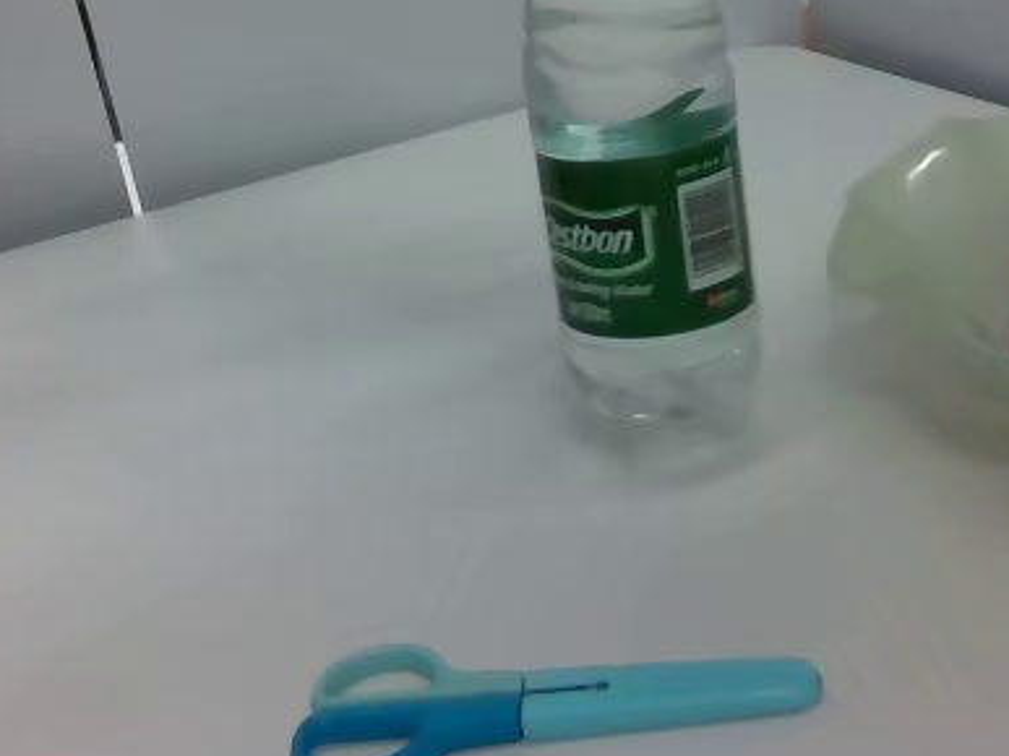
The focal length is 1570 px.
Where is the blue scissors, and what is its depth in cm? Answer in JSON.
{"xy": [460, 710], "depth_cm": 37.5}
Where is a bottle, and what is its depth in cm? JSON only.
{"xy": [629, 82], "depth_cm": 43.5}
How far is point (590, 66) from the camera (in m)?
0.437
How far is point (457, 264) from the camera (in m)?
0.682
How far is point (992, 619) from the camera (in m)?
0.386
